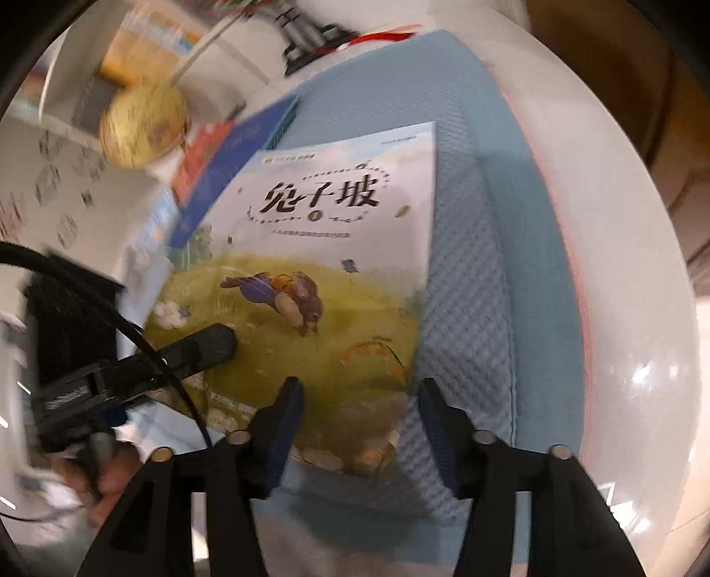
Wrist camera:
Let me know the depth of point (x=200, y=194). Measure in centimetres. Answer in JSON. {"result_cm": 31.1}
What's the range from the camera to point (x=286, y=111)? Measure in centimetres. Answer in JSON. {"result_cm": 24.8}
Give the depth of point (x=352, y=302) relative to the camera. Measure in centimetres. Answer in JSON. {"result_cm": 14.4}
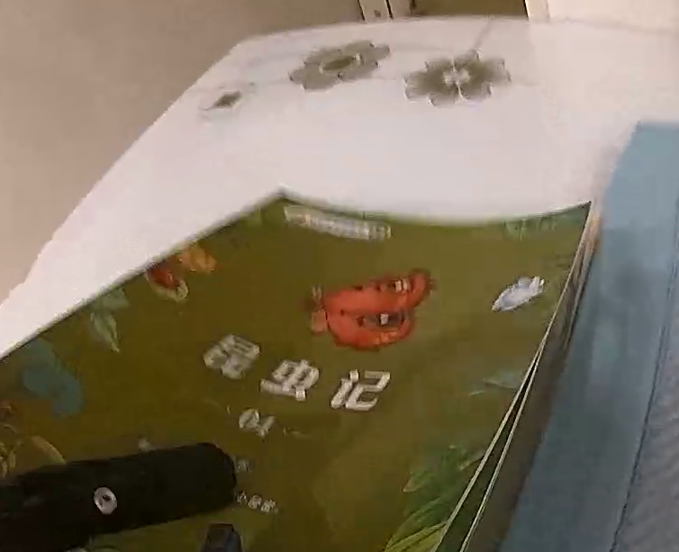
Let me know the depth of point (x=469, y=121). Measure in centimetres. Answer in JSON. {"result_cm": 33.9}
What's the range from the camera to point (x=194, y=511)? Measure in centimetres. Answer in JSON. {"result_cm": 12.2}
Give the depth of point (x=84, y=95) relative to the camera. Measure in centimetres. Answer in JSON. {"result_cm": 125.1}
